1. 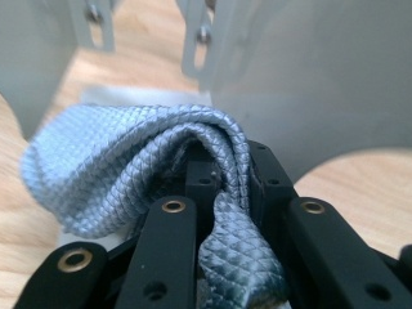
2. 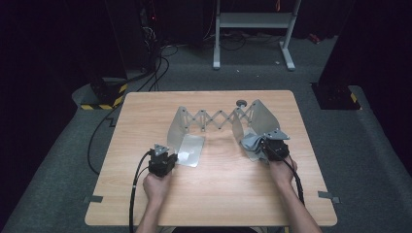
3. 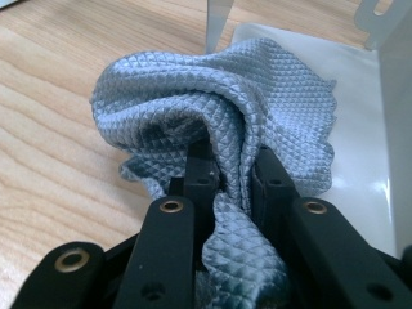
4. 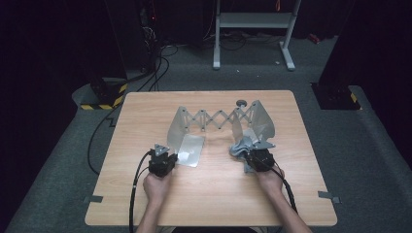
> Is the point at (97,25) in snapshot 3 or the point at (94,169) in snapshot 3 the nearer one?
The point at (94,169) in snapshot 3.
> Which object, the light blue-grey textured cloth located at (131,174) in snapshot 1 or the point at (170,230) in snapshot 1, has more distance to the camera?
The light blue-grey textured cloth located at (131,174) in snapshot 1.
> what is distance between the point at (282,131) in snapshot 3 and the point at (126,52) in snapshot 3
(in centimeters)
~9.9 centimetres.
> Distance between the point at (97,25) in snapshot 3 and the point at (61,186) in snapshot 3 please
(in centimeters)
~10.4 centimetres.
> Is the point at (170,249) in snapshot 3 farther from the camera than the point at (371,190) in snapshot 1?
Nope.
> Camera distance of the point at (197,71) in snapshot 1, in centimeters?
~18.5 centimetres.
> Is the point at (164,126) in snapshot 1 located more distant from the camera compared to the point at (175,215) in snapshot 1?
Yep.
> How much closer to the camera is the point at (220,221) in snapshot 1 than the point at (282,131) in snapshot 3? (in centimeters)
3.6 centimetres.
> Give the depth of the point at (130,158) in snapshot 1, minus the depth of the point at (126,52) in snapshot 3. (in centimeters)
-6.2 centimetres.
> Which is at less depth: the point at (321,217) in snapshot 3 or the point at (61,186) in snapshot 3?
The point at (321,217) in snapshot 3.
